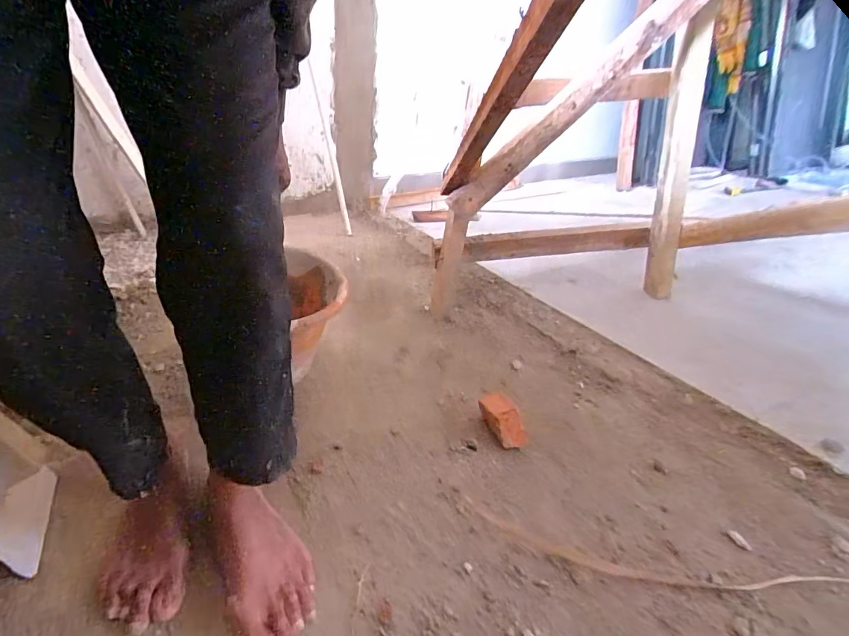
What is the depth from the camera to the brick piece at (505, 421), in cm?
75.9
